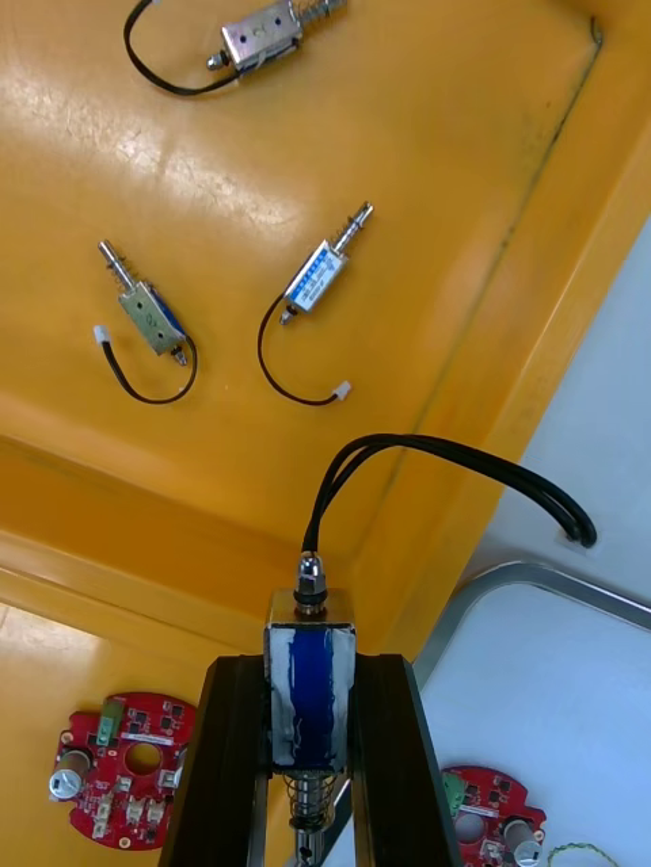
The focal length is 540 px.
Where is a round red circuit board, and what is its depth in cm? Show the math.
Location: (118, 799)
Endpoints: (99, 842), (137, 692)
Apparent size = sqrt((137 - 99)^2 + (842 - 692)^2) = 155 px
Physical size ≈ 8.5 cm
Depth = focal length * physical size / apparent size = 540 * 8.5 / 155 = 29.6 cm
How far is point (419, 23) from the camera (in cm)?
21.8
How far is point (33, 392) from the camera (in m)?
0.248
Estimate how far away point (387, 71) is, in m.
0.222
